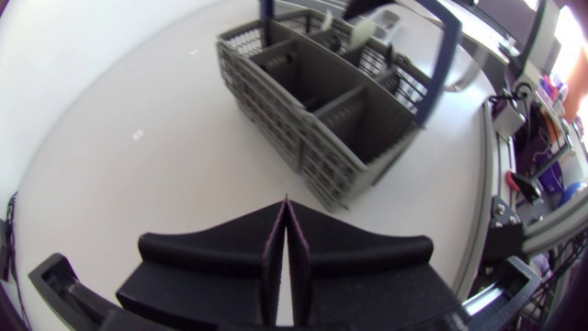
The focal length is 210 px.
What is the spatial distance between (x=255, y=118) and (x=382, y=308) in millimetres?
250

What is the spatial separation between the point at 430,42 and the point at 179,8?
82.0 centimetres

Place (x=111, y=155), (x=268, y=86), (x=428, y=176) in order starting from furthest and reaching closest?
(x=111, y=155), (x=428, y=176), (x=268, y=86)

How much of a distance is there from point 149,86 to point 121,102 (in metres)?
0.073

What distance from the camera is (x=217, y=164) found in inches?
10.13

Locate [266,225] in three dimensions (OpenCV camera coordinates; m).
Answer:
(-0.006, 0.026, 0.068)

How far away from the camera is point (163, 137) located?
0.280 m

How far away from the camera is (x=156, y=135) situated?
0.928ft

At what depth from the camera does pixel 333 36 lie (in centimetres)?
25.3

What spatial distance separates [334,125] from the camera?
18.1 cm

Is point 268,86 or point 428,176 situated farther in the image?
point 428,176

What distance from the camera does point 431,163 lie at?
253 mm

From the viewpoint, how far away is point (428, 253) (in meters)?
0.036

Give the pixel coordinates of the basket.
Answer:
(316, 105)

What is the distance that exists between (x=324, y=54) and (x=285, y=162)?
0.136 m

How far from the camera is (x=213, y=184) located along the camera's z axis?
0.796ft

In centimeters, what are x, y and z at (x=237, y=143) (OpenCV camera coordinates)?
(-6.4, -0.8, 27.3)

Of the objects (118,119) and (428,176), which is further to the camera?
(118,119)
